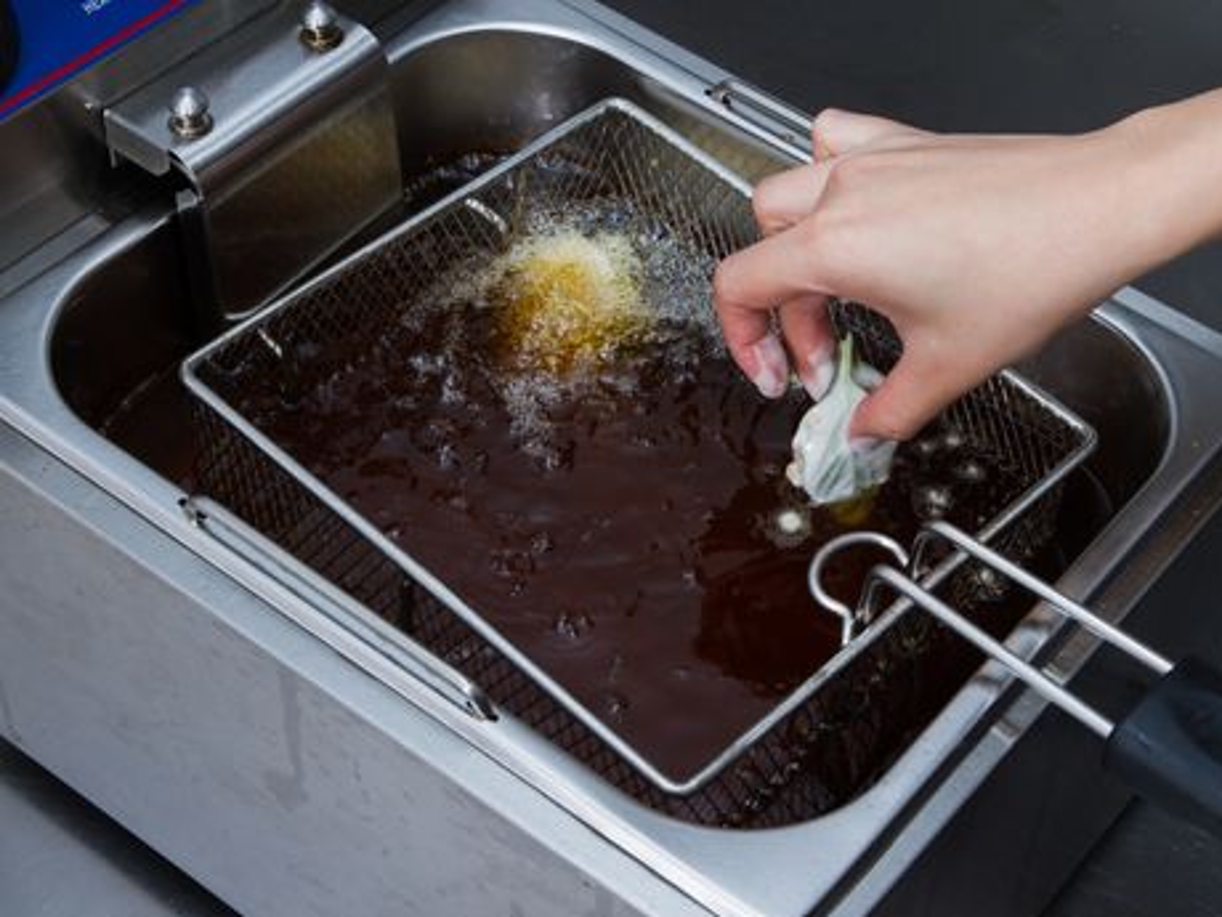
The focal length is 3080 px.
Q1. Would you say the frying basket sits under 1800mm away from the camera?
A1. yep

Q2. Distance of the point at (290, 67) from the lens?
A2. 812mm

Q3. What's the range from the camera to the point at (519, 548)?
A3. 771mm

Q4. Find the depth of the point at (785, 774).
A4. 736mm

